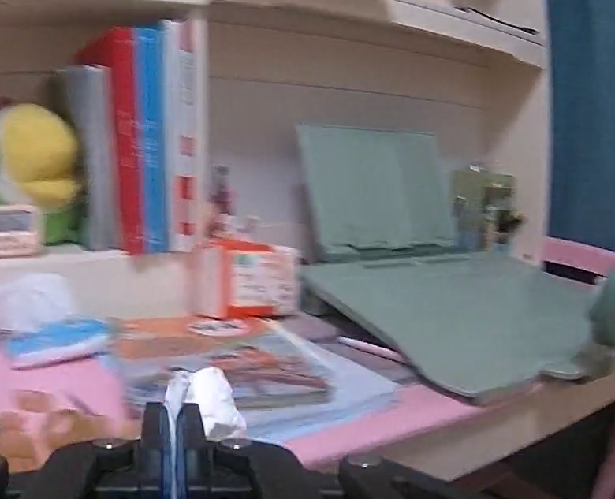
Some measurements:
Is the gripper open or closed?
The gripper looks closed, with its jaws together around something white.

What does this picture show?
A slightly blurry view of a cluttered pink desk with books, a small orange and white box and a green stand on it, a shelf holding binders and a yellow plush toy, and a dark gripper at the bottom edge.

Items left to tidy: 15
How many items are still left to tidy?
15 items

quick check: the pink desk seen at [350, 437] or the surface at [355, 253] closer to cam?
The pink desk seen at [350, 437].

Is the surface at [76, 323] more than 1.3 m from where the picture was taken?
Nope.

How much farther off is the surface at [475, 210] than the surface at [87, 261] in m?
Approximately 0.512 m.

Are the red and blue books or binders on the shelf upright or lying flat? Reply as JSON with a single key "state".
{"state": "upright"}

